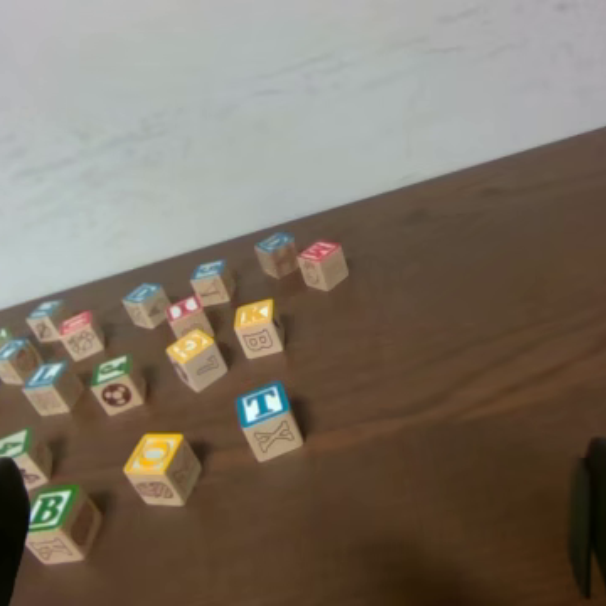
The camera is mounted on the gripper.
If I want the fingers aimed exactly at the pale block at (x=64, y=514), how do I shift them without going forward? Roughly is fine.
Left: 13 cm / down: 16 cm.

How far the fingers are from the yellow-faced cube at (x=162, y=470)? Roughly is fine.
23 cm.

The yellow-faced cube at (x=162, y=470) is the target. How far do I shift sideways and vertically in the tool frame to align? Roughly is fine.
Left: 7 cm / down: 14 cm.

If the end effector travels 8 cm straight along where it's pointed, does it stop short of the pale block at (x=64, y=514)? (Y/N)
Y.

